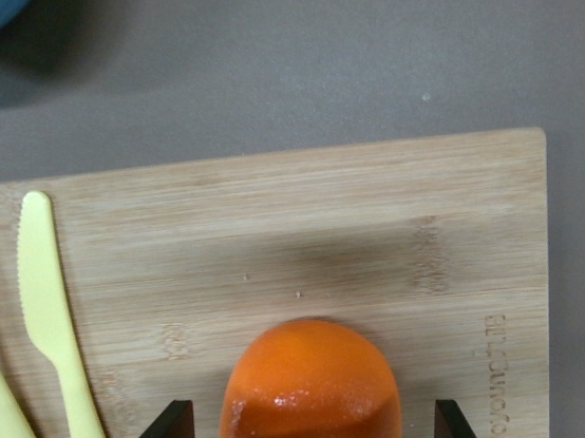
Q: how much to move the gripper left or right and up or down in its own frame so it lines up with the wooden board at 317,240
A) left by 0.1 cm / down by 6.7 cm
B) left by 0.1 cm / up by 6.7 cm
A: B
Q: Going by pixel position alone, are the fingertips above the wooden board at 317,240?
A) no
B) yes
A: A
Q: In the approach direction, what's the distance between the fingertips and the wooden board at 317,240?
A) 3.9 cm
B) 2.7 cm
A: B
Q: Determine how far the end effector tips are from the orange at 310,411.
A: 1.9 cm
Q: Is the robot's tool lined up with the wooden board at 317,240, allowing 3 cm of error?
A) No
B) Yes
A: A
